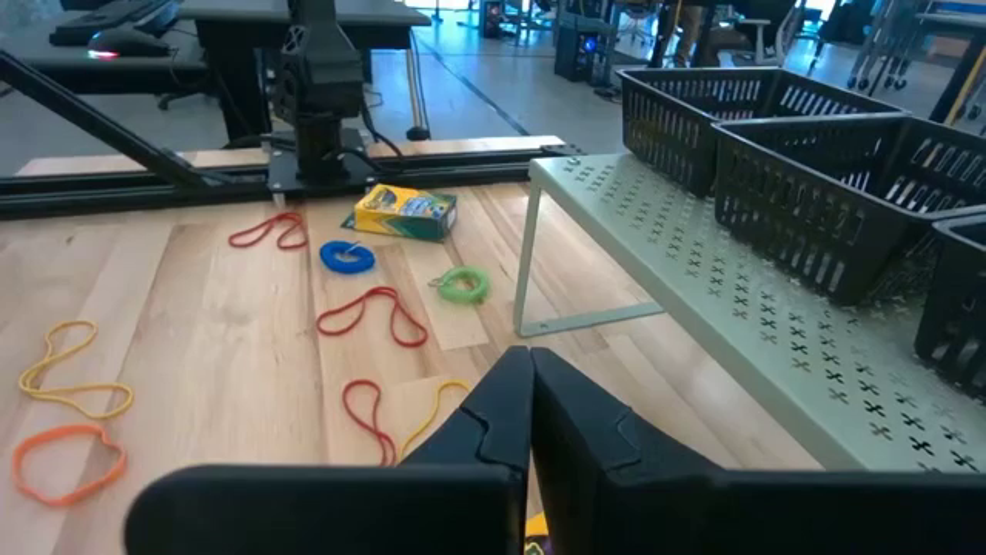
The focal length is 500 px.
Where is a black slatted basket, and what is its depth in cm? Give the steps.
Location: (949, 344)
Opposite edges: (950, 221), (950, 381)
Size in the image = 381 - 221 = 160 px
Actual size ≈ 5.9 cm
Depth = focal length · actual size / size in the image = 500 · 5.9 / 160 = 18.4 cm
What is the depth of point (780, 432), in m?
0.355
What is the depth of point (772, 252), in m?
0.241
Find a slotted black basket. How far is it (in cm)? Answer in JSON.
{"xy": [792, 97], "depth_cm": 37.5}
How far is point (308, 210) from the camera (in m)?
0.584
